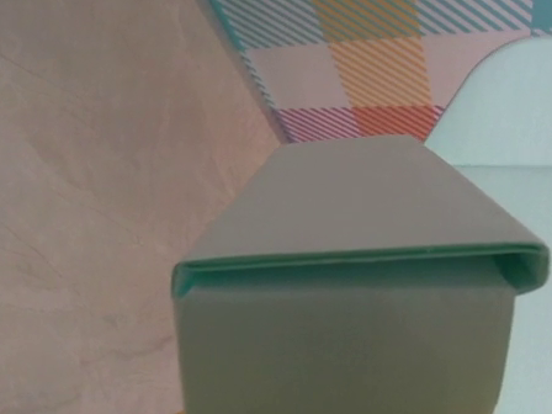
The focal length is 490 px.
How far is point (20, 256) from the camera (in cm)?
27.4
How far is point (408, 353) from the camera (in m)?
0.058
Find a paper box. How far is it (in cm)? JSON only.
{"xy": [345, 298], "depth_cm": 5.5}
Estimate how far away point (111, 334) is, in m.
0.343
